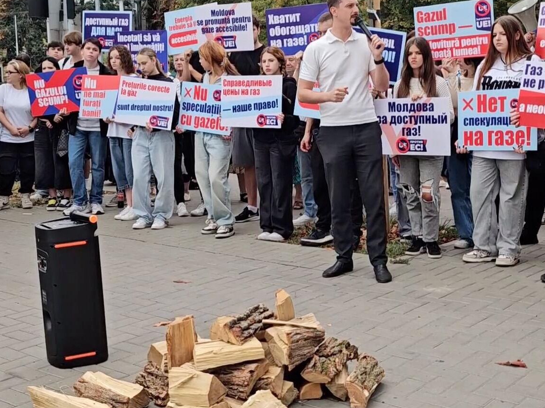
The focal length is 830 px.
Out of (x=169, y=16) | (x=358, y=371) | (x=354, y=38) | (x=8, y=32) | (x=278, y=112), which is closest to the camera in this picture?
(x=358, y=371)

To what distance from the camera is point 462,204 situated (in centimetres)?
841

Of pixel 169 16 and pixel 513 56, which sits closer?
pixel 513 56

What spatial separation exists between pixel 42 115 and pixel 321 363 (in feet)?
26.4

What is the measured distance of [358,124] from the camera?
717cm

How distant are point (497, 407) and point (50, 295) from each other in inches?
108

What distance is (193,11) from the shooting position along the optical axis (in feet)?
35.5

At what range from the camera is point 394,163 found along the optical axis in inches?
331

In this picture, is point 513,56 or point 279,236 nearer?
point 513,56

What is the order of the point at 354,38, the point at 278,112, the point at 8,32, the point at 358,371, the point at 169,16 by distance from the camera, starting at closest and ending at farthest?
1. the point at 358,371
2. the point at 354,38
3. the point at 278,112
4. the point at 169,16
5. the point at 8,32

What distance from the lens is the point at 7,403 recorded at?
4709mm

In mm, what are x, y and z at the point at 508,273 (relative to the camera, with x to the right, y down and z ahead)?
(2086, 615, 7290)

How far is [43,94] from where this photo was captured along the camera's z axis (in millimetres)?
11351

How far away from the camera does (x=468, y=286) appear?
687 cm

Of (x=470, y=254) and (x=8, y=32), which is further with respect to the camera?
(x=8, y=32)

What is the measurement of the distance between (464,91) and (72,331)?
14.9ft

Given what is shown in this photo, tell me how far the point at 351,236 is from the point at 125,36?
6.66 meters

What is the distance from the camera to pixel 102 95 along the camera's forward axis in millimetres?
10772

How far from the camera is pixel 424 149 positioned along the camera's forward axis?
25.9 feet

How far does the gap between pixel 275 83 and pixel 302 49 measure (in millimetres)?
1206

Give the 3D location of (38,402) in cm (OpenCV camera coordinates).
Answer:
(-126, 107, 456)

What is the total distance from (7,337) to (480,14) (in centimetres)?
594

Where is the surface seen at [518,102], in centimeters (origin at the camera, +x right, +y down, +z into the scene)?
(214, -89, 713)
